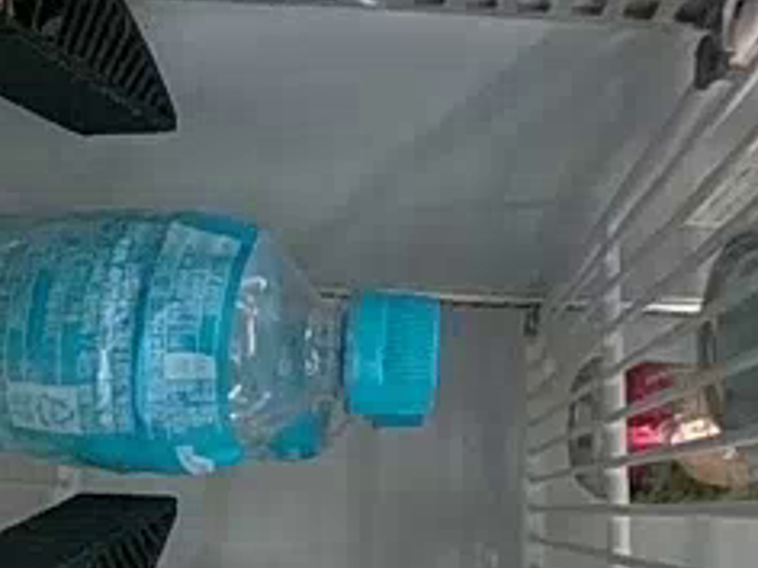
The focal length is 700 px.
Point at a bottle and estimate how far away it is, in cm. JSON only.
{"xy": [117, 341], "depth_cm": 14.2}
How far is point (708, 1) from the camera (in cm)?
17.9
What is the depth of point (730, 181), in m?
0.28
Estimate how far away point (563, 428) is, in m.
0.37
